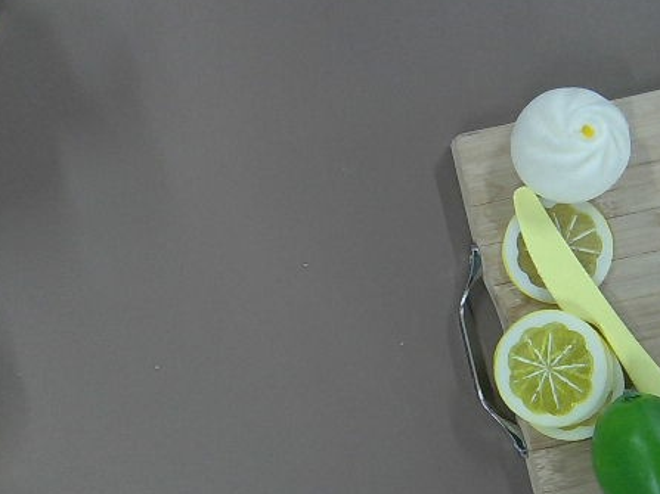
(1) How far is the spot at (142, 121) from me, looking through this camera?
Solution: Looks like 39.4 cm.
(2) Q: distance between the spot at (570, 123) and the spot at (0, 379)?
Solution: It's about 33.4 cm.
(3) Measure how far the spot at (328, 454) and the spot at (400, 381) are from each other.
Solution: approx 5.7 cm
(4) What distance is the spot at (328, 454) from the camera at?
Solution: 37.7 cm or so.
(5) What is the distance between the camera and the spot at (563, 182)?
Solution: Maybe 34.3 cm.
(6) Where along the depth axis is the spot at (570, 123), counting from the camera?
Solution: Looks like 33.6 cm.
